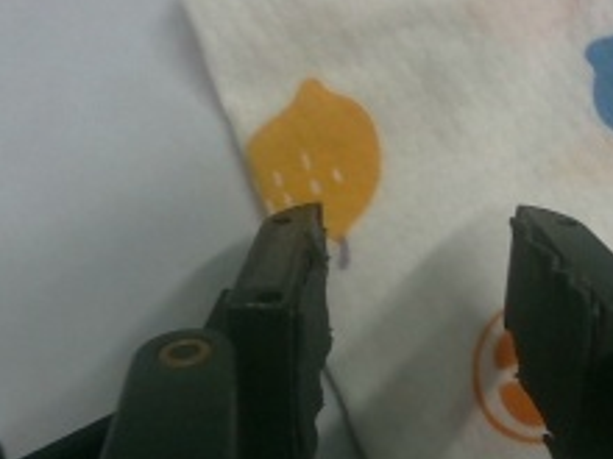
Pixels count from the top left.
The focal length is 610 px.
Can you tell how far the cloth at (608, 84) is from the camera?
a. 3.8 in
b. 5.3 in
b
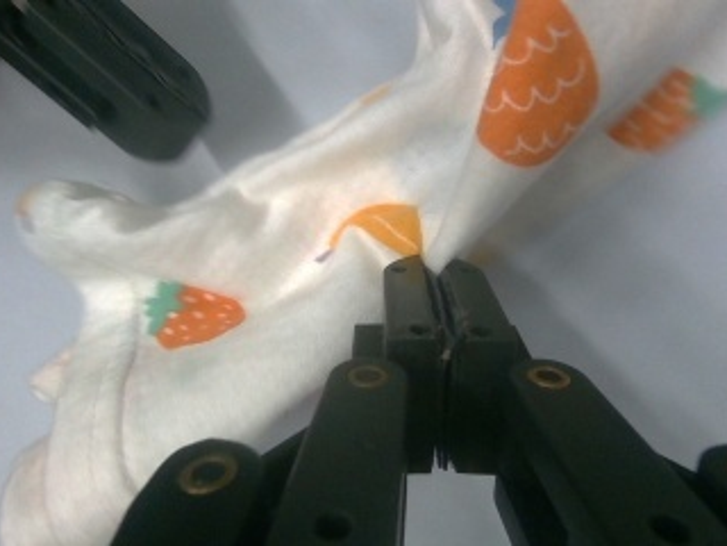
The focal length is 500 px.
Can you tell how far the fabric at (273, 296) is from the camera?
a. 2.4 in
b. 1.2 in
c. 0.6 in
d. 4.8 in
d
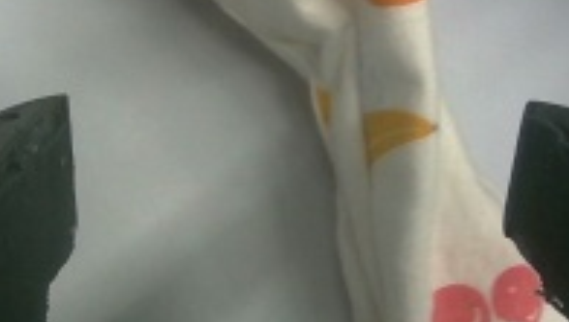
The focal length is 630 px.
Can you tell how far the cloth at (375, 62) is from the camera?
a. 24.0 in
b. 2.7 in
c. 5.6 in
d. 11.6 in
c
